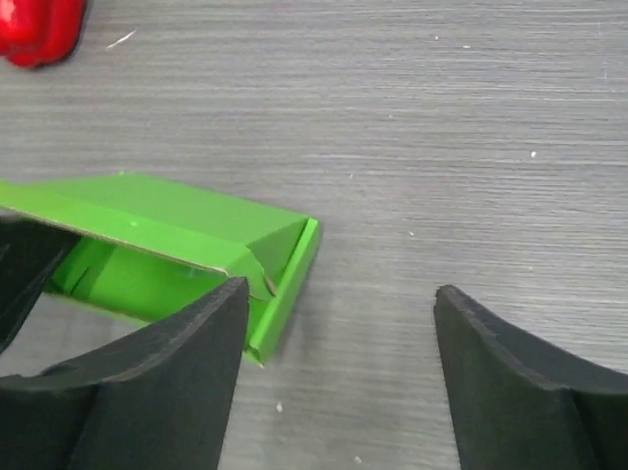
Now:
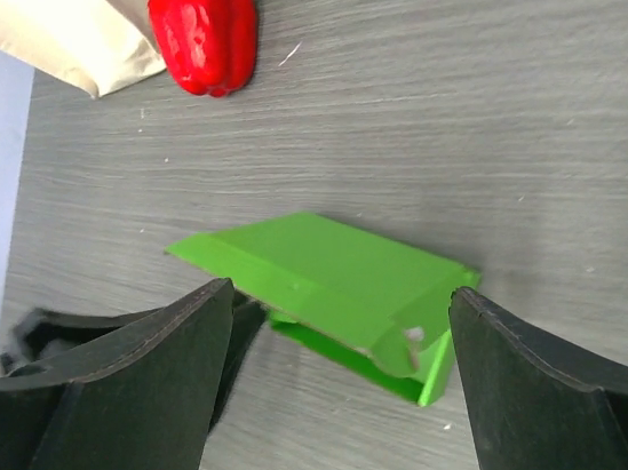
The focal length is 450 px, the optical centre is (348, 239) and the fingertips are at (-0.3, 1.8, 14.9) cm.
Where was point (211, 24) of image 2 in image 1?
out of view
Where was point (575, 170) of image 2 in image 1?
[395, 153]
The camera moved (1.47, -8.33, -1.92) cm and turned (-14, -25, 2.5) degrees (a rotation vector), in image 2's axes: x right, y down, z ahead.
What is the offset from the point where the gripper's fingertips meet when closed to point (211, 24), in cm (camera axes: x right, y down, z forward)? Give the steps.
In image 1: out of view, so can't triangulate
Estimated depth ≈ 32.6 cm
Right of the camera ≈ -10.1 cm
Down from the camera ≈ -15.8 cm
Offset = (right, down, depth) − fingertips = (-10.1, -15.8, 32.6) − (-0.3, 1.8, 14.9) = (-9.8, -17.6, 17.7) cm
Between the fingers? no
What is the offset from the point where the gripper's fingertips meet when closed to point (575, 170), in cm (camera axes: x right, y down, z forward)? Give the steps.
In image 1: (395, 153)
Lens distortion: small
With the camera's turn undone = (395, 153) rotated by (14, 25, -2.5) degrees = (627, -5)
Disparity in y = -5 − 170 = -175 px
Pixels from centre = -5 − 239 = -244 px
Depth = (focal length × move down − pixels from centre × move ahead) / disparity = (450 × (-8.33) − (-244) × (-1.92)) / (-175) = (-3748.5 − 468.48) / (-175) = -4216.98 / (-175) = 24.1 cm
Right of the camera = (x − centre x) × depth / focal length = (575 − 348) × 24.1 / 450 = 12.2 cm
Down from the camera = (y − centre y) × depth / focal length = (170 − 239) × 24.1 / 450 = -3.7 cm
Offset = (right, down, depth) − fingertips = (12.2, -3.7, 24.1) − (-0.3, 1.8, 14.9) = (12.5, -5.5, 9.2) cm
Between the fingers? no
